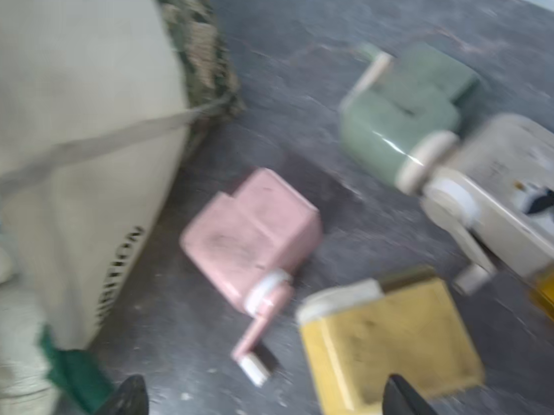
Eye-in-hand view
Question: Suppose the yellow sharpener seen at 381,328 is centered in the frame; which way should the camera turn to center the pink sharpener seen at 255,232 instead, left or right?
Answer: left

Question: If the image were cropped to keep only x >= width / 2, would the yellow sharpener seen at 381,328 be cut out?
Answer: no

